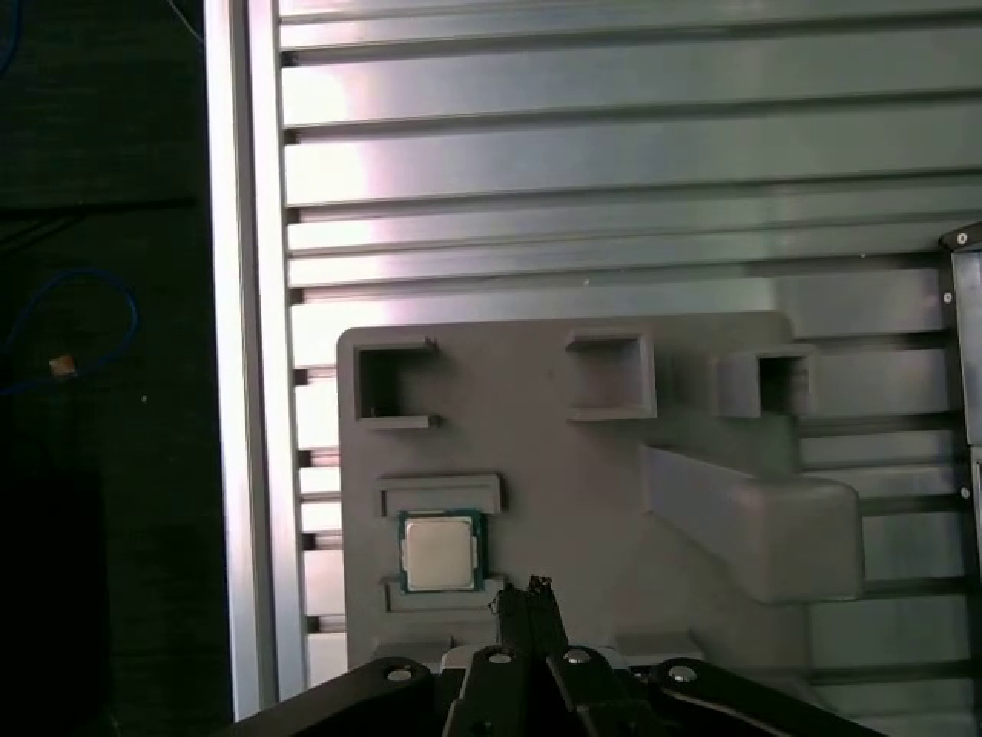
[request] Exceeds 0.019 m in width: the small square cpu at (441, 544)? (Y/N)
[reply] Y
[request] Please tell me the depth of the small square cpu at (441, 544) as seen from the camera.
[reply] 27.2 cm
